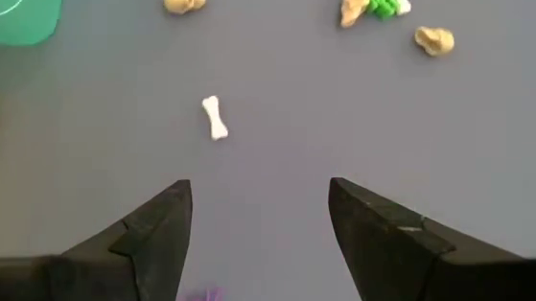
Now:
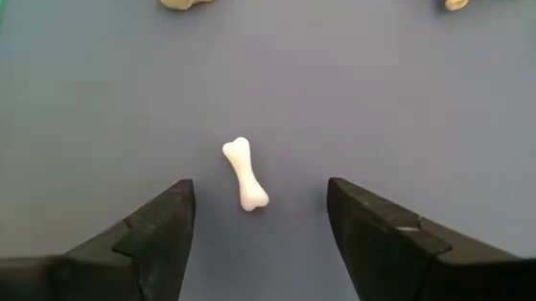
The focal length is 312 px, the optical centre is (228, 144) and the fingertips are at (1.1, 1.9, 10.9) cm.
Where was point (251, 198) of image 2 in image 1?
[218, 133]
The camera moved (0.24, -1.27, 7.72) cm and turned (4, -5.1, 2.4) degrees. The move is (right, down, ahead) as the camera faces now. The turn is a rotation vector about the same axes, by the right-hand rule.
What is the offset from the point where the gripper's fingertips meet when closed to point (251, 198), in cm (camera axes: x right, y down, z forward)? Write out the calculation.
Same point in image 1: (218, 133)
Lens distortion: small
Without the rotation = (218, 133) rotated by (-4, 5.1, -2.4) degrees = (246, 155)
Disparity in y = 155 − 198 = -43 px
Pixels from centre = 155 − 144 = 11 px
Depth = (focal length × move down − pixels from centre × move ahead) ÷ disparity = (312 × (-1.27) − 11 × 7.72) ÷ (-43) = (-396.24 − 84.92) ÷ (-43) = -481.16 ÷ (-43) = 11.2 cm
Right of the camera = (x − centre x) × depth ÷ focal length = (251 − 228) × 11.2 ÷ 312 = 0.8 cm
Down from the camera = (y − centre y) × depth ÷ focal length = (198 − 144) × 11.2 ÷ 312 = 1.9 cm
From the fingertips = (right, down, depth) − fingertips = (0.8, 1.9, 11.2) − (1.1, 1.9, 10.9) = (-0.3, 0.0, 0.3) cm
Would the fingertips close on that exact spot? yes
